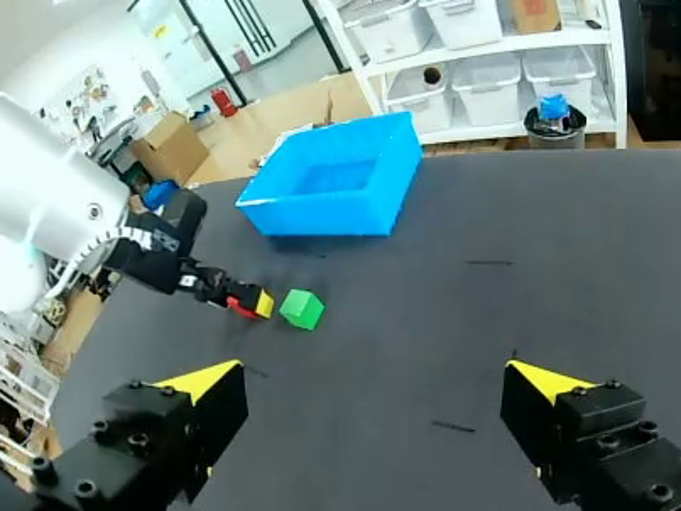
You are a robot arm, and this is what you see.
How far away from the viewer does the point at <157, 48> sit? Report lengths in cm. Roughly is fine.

388 centimetres

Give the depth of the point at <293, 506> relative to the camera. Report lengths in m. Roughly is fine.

0.25 metres

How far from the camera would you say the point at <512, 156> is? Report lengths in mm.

403 millimetres

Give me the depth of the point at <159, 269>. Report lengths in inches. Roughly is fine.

12 inches

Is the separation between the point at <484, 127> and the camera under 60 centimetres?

nope

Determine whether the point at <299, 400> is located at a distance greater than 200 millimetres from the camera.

yep

